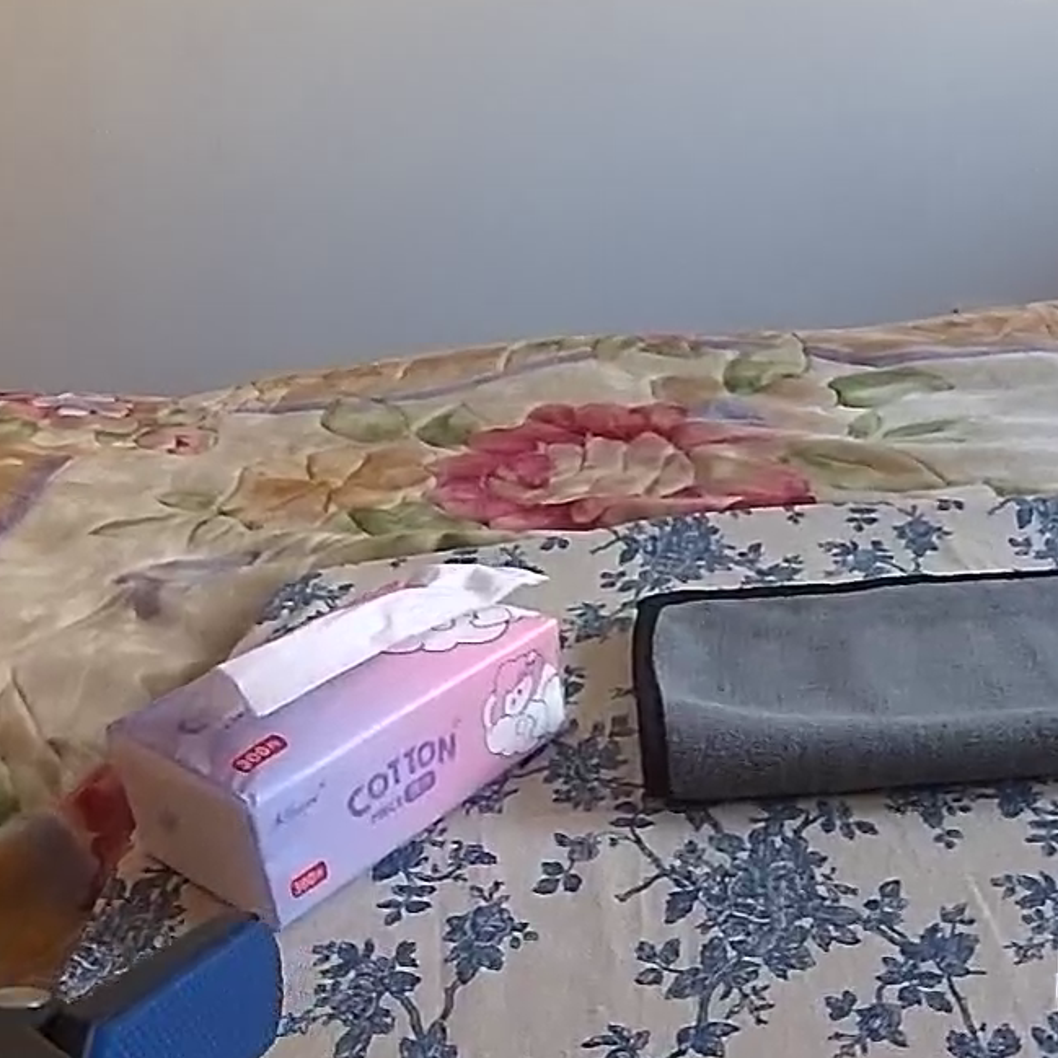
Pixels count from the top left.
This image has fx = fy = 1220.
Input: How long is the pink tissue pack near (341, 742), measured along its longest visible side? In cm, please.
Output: 17.6 cm
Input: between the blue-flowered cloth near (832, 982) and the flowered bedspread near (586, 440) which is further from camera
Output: the flowered bedspread
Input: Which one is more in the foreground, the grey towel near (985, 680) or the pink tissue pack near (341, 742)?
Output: the pink tissue pack
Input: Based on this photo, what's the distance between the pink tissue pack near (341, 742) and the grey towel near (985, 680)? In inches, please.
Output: 10.4 in
